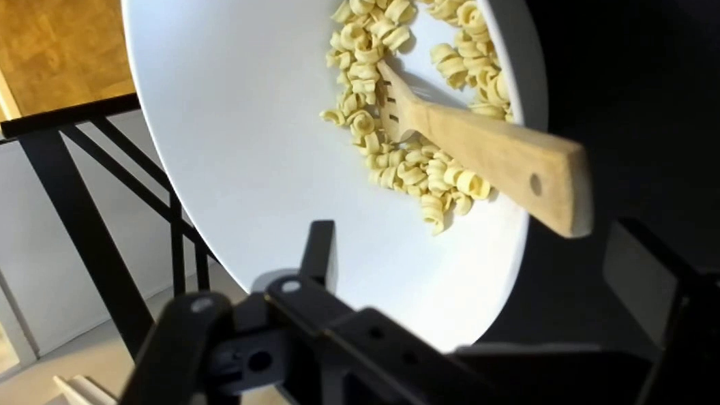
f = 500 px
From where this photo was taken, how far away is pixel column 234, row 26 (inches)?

Somewhere near 14 in.

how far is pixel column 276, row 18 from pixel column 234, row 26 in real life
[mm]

roughly 32 mm

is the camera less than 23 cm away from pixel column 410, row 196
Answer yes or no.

No.

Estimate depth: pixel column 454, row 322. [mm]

It's 285 mm away.

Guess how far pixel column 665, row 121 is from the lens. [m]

Somewhere near 0.29 m.

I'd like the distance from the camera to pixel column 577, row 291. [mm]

Estimated at 371 mm.

